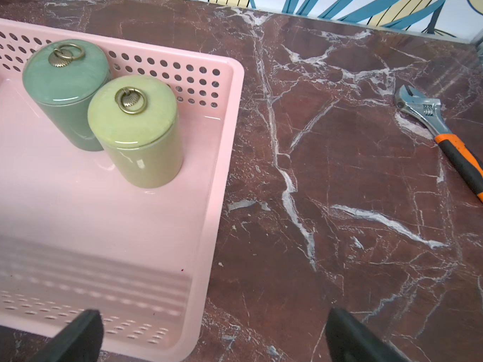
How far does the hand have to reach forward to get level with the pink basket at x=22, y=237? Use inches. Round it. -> 5 inches.
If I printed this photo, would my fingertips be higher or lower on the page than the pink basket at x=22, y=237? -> Lower.
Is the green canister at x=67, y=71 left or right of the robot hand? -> Left.
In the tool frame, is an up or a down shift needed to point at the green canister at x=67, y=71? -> Up.
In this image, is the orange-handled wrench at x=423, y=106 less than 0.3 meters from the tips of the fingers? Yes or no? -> No.
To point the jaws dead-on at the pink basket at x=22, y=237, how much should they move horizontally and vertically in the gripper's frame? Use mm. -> Left by 203 millimeters; down by 71 millimeters.
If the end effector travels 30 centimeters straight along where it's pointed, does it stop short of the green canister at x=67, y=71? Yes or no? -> No.
